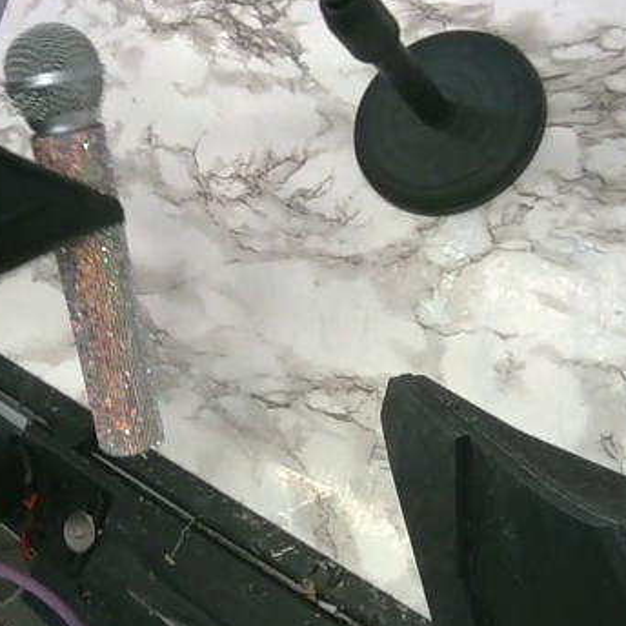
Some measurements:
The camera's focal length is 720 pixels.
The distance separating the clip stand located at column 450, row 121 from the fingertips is 31.9 cm.
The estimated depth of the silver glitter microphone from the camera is 34.0 cm.
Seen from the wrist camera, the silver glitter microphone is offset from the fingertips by 6.7 cm left.
